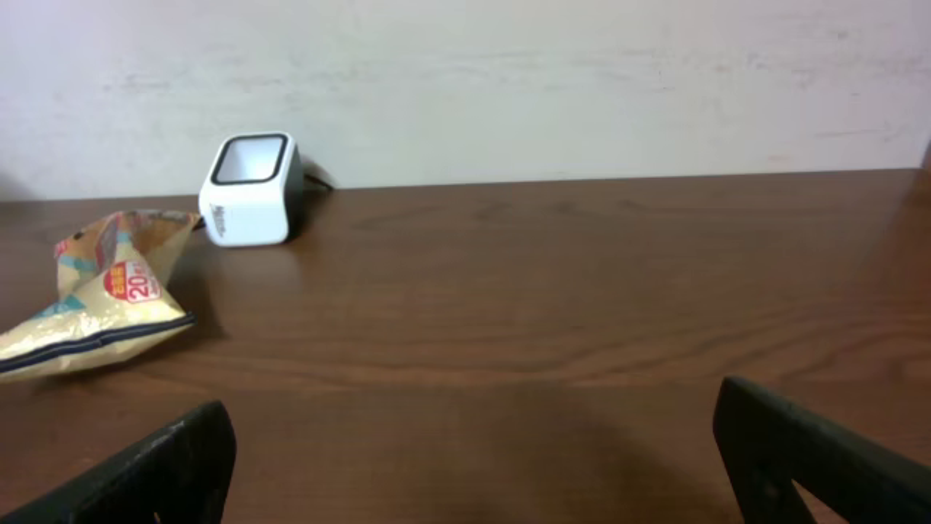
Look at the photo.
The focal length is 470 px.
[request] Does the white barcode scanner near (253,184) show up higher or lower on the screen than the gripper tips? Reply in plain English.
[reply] The white barcode scanner near (253,184) is higher in the frame.
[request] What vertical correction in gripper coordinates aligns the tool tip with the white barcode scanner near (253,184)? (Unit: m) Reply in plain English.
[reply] The TCP, moving up or down in gripper coordinates to center on the white barcode scanner near (253,184), needs to go 0.057 meters down.
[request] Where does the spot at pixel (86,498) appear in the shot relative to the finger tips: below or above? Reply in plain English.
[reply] The spot at pixel (86,498) appears below the finger tips in the shot.
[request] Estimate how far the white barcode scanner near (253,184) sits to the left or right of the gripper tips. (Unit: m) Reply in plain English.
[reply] Relative to the jaws, the side-to-side position of the white barcode scanner near (253,184) is 0.213 meters left.
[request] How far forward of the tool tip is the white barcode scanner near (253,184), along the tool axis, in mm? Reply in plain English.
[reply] The axial distance from the jaws to the white barcode scanner near (253,184) is 392 millimeters.
